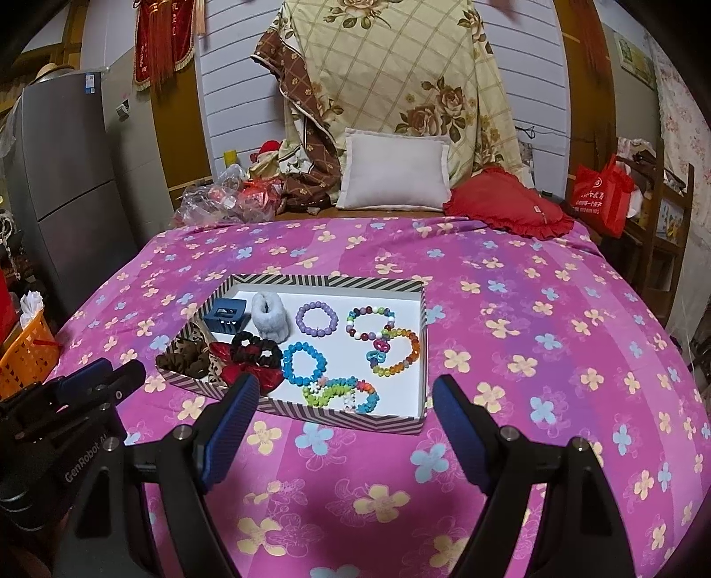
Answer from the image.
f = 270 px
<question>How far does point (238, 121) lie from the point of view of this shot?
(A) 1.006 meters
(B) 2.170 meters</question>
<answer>A</answer>
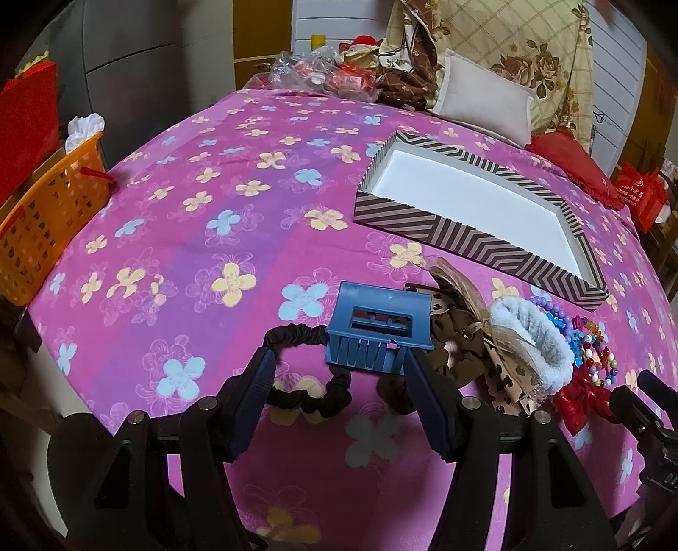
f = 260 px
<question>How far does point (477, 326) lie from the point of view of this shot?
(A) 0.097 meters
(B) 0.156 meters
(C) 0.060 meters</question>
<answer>B</answer>
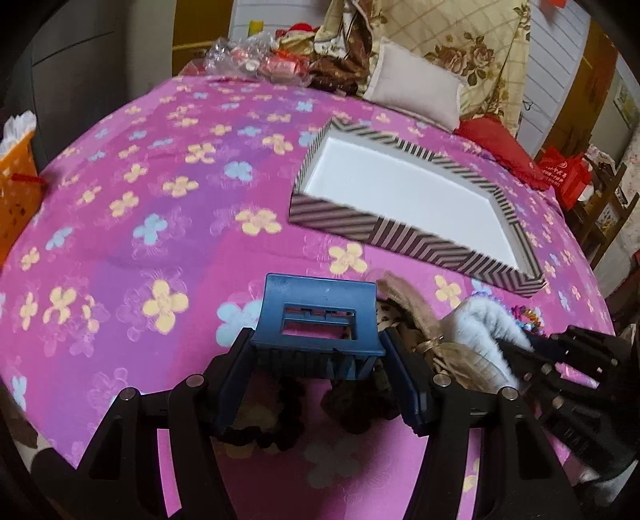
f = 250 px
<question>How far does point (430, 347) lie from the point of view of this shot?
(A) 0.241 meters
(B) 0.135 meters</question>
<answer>B</answer>
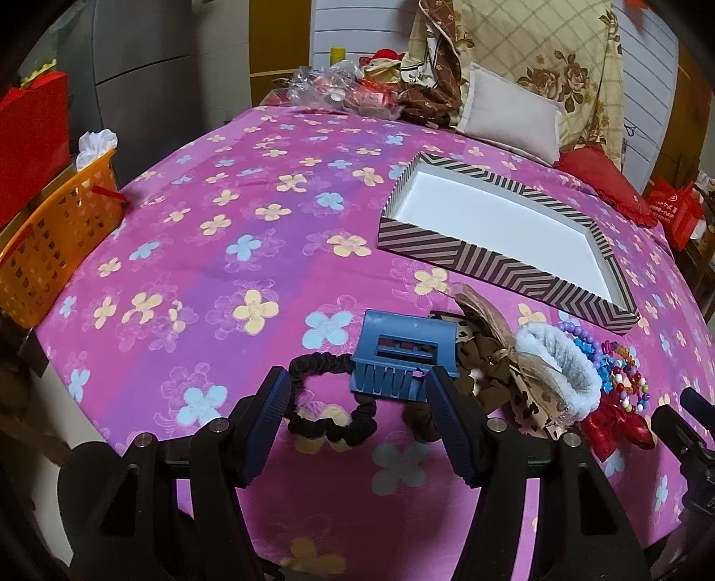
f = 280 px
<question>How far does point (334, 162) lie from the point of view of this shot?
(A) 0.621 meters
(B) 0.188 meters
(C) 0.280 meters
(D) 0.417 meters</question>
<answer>D</answer>
